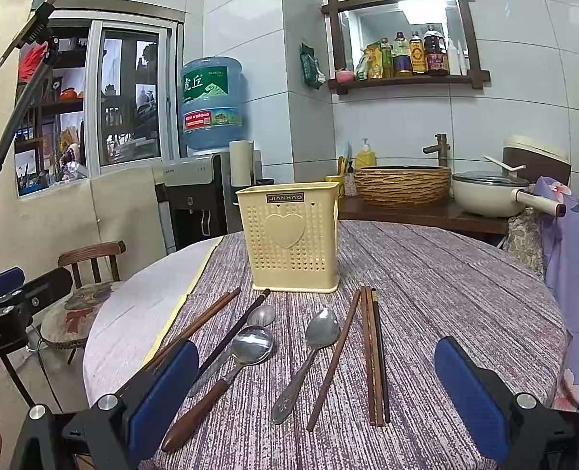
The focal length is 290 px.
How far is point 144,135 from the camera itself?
1150 mm

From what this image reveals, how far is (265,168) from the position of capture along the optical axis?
3.988ft

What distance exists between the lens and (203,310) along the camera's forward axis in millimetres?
397

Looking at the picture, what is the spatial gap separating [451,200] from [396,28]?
87.6 cm

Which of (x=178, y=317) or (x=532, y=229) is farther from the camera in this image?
(x=532, y=229)

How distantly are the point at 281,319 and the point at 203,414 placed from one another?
17.0 cm

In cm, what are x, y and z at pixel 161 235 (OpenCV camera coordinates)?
(-55.8, -0.6, 118.9)

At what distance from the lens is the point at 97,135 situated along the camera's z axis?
917mm

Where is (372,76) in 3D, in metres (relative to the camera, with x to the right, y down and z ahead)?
(0.358, -0.729, 1.154)

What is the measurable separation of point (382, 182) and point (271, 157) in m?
0.480

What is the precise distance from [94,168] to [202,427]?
108.3cm

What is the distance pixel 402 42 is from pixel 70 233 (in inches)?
61.31

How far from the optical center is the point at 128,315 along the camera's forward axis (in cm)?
39.2

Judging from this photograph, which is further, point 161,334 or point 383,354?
point 161,334

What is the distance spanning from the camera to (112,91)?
0.985 m

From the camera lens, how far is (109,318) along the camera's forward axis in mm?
384

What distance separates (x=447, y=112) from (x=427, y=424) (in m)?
1.302

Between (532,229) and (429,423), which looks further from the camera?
(532,229)

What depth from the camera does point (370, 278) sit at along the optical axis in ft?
1.471

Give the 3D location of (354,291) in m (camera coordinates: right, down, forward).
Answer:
(0.095, 0.082, 0.413)

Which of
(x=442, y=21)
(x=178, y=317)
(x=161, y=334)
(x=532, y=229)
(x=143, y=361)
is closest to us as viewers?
(x=143, y=361)

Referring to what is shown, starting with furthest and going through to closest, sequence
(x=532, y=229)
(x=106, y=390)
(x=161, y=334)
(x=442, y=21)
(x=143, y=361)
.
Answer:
(x=442, y=21) > (x=532, y=229) > (x=161, y=334) > (x=143, y=361) > (x=106, y=390)

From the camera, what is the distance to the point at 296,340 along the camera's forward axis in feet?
1.019
